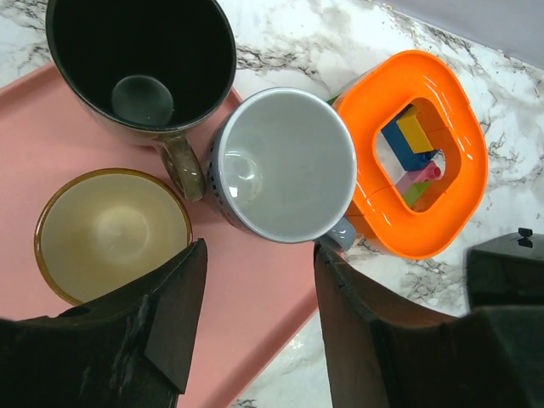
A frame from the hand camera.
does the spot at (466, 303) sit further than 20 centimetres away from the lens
Yep.
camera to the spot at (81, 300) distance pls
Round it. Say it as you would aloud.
Fourteen centimetres.
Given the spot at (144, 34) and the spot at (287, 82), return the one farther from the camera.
The spot at (287, 82).
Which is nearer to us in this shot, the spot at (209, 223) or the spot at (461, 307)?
The spot at (209, 223).
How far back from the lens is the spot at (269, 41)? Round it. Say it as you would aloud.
Twenty-four centimetres.
